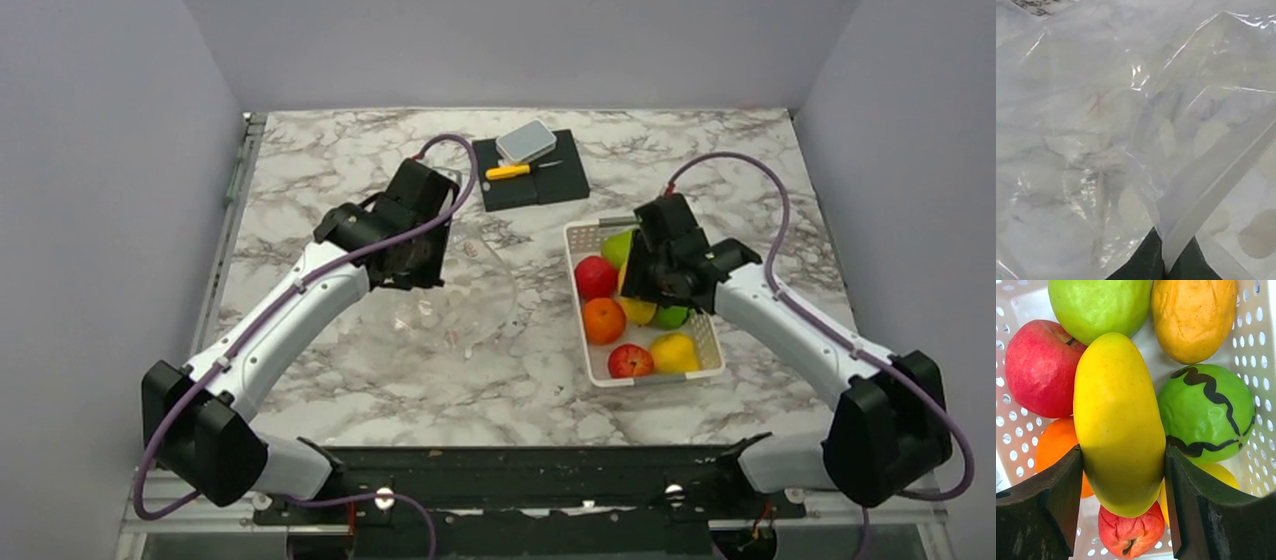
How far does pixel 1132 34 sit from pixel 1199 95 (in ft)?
0.191

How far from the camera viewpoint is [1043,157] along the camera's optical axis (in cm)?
32.2

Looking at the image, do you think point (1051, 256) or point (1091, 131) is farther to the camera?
point (1051, 256)

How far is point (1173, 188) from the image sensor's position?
0.332 meters

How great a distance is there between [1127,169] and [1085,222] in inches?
1.96

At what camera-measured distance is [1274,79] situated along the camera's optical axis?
30.5 cm

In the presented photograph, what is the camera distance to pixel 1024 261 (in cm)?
34.4

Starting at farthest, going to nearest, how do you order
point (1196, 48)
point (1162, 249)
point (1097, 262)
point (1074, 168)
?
point (1097, 262) > point (1074, 168) > point (1196, 48) > point (1162, 249)

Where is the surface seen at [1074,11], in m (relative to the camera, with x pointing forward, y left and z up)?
(0.298, 0.036, 0.078)

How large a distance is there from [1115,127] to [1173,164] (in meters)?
0.047

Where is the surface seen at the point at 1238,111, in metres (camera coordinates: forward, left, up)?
(0.314, -0.069, 0.019)

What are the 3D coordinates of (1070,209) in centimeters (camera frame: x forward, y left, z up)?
(33.5, 4.5, -4.9)

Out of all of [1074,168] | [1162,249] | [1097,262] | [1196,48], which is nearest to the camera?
[1162,249]

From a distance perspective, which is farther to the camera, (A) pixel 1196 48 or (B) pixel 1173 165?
(B) pixel 1173 165

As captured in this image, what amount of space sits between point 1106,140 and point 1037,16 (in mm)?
87

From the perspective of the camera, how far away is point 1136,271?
10.1 centimetres

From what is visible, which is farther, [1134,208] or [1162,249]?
[1134,208]

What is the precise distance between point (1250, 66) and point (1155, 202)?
0.115 meters

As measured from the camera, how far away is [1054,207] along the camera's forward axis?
1.093 ft

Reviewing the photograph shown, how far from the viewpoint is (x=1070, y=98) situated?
0.315m

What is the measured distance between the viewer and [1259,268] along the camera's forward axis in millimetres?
327

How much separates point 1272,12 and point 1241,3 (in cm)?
2.1

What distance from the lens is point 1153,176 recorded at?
33.0 cm
